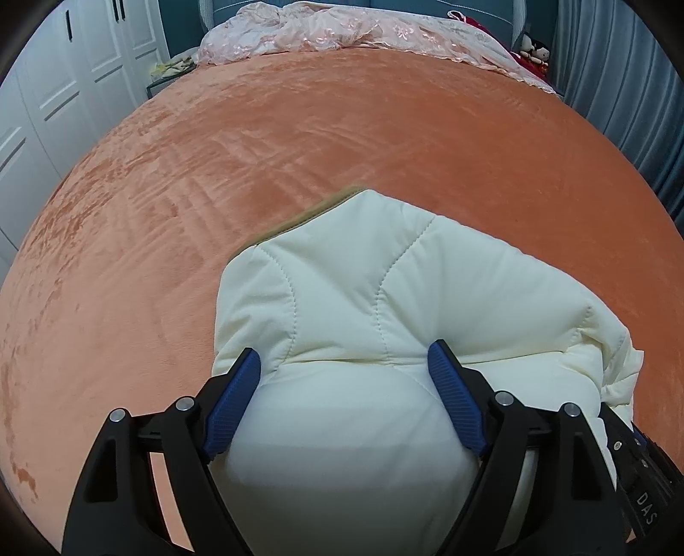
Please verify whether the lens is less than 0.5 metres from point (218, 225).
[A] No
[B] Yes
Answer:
[B] Yes
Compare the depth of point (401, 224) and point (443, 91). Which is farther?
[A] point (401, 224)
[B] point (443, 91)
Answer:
[B] point (443, 91)
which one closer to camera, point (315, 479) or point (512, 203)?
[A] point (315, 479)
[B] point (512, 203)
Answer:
[A] point (315, 479)
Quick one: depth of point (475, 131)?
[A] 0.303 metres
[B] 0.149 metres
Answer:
[A] 0.303 metres
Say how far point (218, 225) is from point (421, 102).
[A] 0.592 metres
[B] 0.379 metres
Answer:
[B] 0.379 metres
